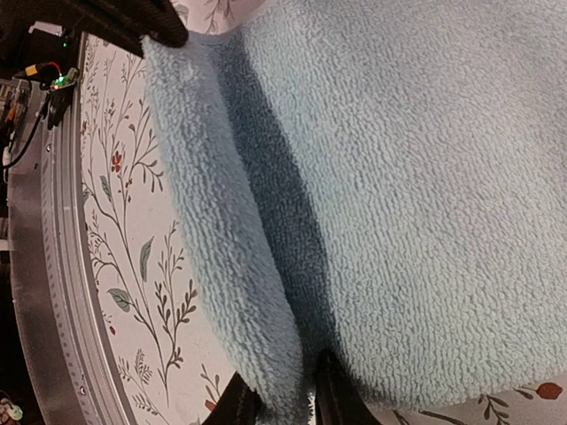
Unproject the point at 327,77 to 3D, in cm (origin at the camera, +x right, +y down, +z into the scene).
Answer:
(1.5, -4.7, 9.9)

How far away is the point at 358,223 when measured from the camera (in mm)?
93

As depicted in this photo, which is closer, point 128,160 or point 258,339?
point 258,339

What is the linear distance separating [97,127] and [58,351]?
0.876 feet

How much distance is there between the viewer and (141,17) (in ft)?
0.28

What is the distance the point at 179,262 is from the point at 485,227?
0.13 m

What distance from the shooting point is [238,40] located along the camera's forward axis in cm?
12.0

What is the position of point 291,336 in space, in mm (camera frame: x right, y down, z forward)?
(2, 35, 80)

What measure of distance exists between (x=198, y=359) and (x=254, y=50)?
148 millimetres

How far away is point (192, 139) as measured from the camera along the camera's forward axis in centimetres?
9.0

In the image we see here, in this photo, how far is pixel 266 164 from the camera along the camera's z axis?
0.11 metres

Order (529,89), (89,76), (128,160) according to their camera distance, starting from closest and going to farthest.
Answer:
(529,89), (128,160), (89,76)

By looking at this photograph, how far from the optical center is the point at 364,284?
0.09m

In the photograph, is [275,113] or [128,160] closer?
[275,113]

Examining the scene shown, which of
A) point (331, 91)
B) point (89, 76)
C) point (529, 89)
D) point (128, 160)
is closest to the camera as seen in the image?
point (529, 89)

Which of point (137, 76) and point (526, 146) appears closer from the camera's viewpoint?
point (526, 146)

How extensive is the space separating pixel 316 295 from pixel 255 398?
3.9 centimetres

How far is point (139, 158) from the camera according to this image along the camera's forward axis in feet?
0.56

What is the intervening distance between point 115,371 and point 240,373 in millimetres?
180

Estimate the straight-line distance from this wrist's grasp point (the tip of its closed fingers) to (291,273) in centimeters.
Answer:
3.2

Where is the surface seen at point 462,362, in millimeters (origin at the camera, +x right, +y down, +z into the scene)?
(52, 45, 70)

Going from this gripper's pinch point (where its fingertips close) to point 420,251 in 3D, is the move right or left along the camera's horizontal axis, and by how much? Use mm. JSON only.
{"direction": "right", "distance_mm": 38}

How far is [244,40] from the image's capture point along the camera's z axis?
11.9 cm

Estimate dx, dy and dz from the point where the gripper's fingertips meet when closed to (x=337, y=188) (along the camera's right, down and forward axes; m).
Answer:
(0.016, -0.060, 0.004)

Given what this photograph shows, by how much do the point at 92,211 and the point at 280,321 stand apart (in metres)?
0.20

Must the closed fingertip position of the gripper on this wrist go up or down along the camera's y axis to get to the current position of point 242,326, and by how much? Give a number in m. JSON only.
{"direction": "up", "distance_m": 0.022}

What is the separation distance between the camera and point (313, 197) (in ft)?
0.33
